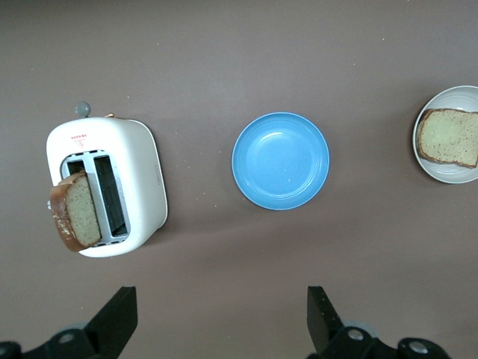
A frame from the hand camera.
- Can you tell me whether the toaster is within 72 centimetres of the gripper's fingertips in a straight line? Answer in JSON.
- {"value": true}
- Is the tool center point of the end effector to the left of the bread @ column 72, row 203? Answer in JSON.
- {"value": false}
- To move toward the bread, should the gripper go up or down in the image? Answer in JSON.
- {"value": "up"}
